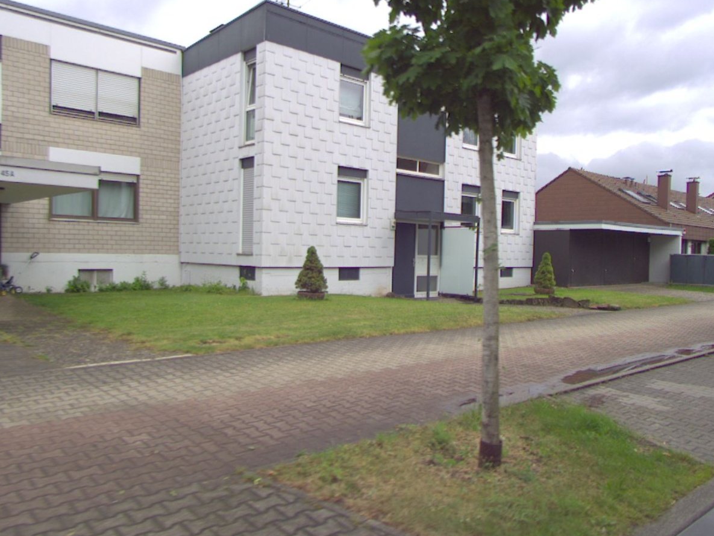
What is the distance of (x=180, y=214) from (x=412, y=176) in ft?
23.9

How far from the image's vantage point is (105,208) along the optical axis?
17200 millimetres

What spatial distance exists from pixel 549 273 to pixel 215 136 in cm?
1072

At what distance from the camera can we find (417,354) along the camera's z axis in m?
7.88

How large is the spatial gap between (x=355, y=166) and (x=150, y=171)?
6150 millimetres

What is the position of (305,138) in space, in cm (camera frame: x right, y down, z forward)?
(-138, -329, 1575)

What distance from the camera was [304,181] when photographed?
15.8 metres

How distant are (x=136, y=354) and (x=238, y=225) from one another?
28.9 ft

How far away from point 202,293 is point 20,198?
4.70 meters

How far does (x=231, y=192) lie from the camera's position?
52.9 ft

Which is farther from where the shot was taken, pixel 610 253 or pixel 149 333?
pixel 610 253

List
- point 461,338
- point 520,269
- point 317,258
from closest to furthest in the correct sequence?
1. point 461,338
2. point 317,258
3. point 520,269

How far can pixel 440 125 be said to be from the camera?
4.19 m

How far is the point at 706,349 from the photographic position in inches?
368

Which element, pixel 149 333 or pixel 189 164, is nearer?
pixel 149 333

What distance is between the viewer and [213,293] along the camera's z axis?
1524 cm

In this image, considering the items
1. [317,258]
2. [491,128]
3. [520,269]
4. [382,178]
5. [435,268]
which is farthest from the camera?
[520,269]

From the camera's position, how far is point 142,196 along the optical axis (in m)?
17.5

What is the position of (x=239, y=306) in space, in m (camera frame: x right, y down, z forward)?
(-2.39, 0.76, 12.11)

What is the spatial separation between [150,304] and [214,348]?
16.1 ft

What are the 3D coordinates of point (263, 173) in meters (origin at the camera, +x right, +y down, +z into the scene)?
(-2.36, -2.28, 14.99)

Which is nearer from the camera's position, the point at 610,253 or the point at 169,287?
the point at 169,287

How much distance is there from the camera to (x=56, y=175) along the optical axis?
10125 mm
